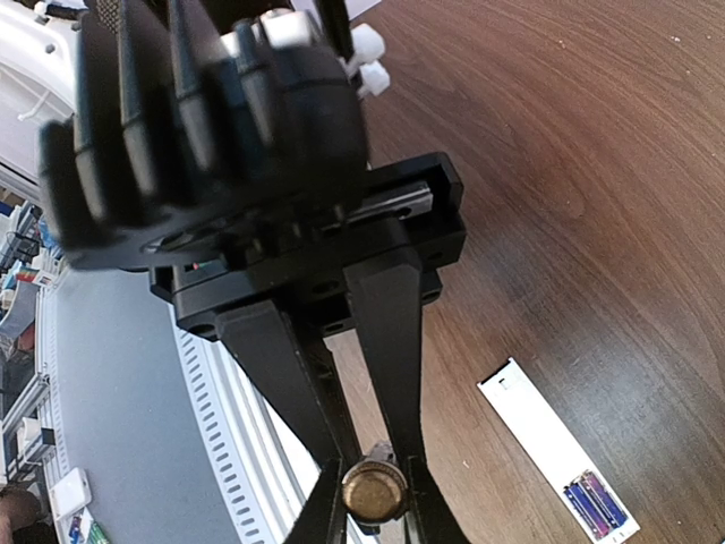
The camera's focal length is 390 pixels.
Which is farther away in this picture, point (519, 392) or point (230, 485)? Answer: Point (230, 485).
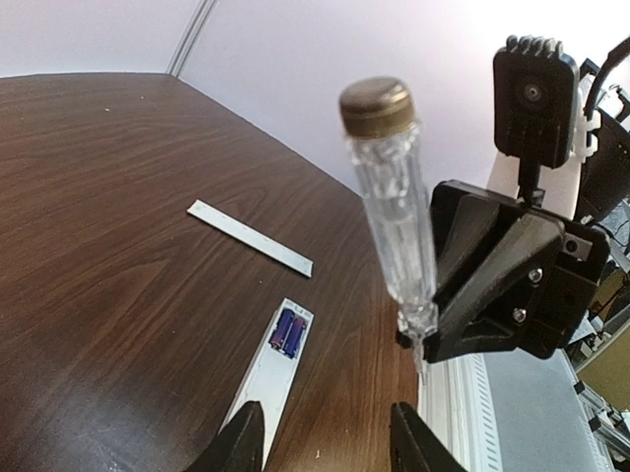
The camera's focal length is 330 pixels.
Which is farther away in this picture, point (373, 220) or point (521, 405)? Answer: Point (521, 405).
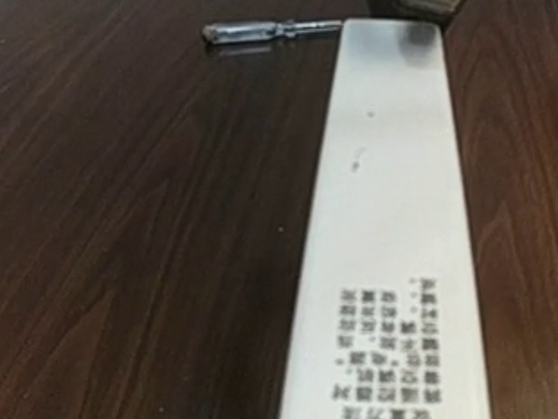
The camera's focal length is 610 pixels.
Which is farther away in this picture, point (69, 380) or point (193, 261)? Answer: Point (193, 261).
